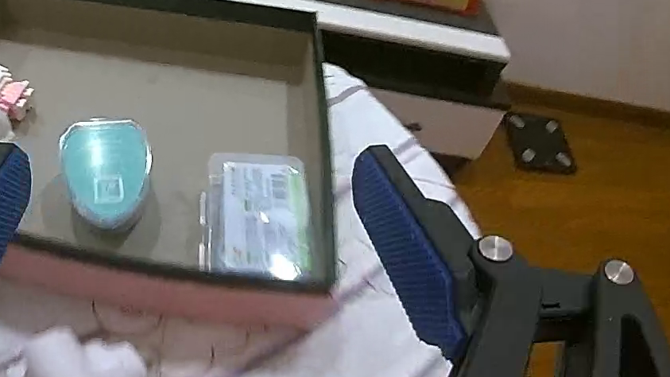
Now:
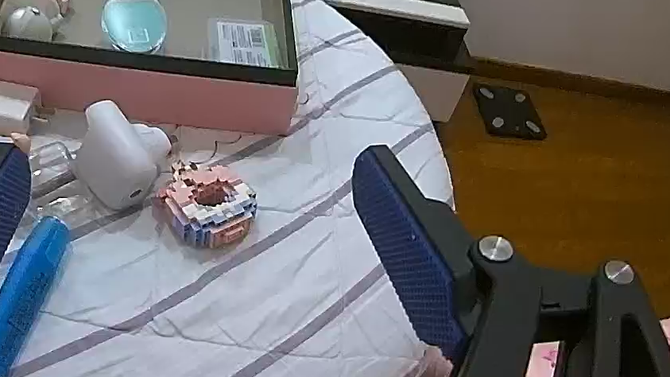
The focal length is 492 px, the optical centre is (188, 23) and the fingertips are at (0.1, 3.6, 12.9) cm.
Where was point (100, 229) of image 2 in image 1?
out of view
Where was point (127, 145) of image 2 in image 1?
out of view
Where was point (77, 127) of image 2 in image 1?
[28, 314]
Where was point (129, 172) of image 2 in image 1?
out of view
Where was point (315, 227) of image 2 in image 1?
out of view
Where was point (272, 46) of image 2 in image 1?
[300, 206]
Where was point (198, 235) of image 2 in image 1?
out of view
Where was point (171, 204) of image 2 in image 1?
out of view
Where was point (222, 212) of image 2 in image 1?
out of view
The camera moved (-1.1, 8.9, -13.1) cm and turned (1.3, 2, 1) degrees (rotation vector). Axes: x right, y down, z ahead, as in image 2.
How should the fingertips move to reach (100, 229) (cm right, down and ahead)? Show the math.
Same point in image 1: out of view, so can't triangulate
Estimated depth ≈ 27.3 cm
Right of the camera ≈ -5.3 cm
Down from the camera ≈ 12.3 cm
Offset = (right, down, depth) - fingertips = (-5.3, 12.3, 27.3) - (0.1, 3.6, 12.9) = (-5.4, 8.7, 14.4) cm
Between the fingers? no
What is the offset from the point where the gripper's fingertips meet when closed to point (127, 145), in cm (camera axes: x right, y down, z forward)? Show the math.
Same point in image 1: out of view, so can't triangulate
Estimated depth ≈ 27.9 cm
Right of the camera ≈ -3.5 cm
Down from the camera ≈ 7.1 cm
Offset = (right, down, depth) - fingertips = (-3.5, 7.1, 27.9) - (0.1, 3.6, 12.9) = (-3.6, 3.5, 15.0) cm
Between the fingers? no
